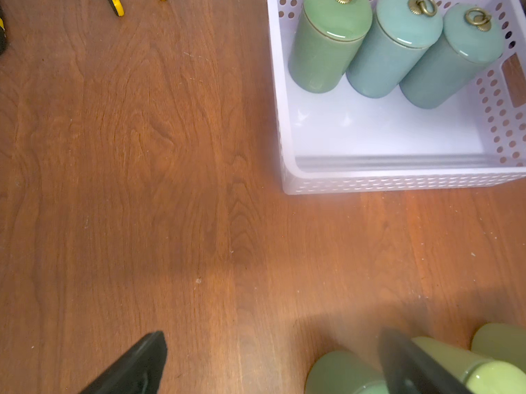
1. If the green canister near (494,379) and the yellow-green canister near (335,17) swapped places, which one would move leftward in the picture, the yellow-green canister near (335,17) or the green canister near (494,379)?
the green canister
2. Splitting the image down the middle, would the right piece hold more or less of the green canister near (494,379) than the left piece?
more
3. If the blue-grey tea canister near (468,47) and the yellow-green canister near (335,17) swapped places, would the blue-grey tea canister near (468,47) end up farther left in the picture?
yes
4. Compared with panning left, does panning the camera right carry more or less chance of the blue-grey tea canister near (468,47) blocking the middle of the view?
more
